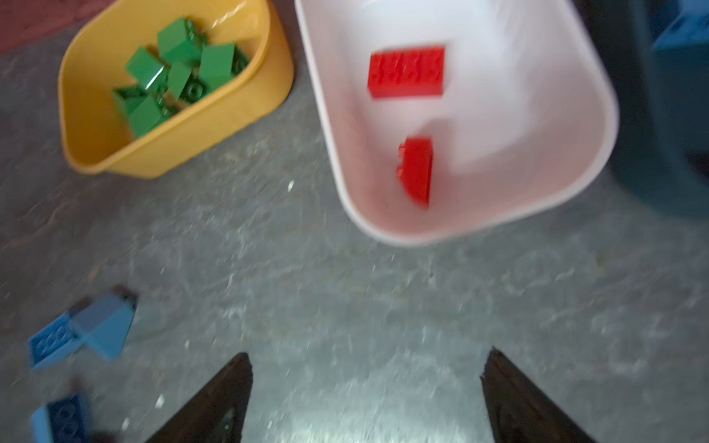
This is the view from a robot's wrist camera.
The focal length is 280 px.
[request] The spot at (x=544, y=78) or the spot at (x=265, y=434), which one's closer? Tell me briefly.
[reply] The spot at (x=544, y=78), it seems.
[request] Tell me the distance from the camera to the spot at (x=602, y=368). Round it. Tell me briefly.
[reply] 7 inches from the camera.
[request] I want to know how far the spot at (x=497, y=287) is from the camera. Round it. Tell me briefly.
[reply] Around 8 inches.
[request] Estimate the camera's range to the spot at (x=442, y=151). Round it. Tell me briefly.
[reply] It's about 9 inches away.
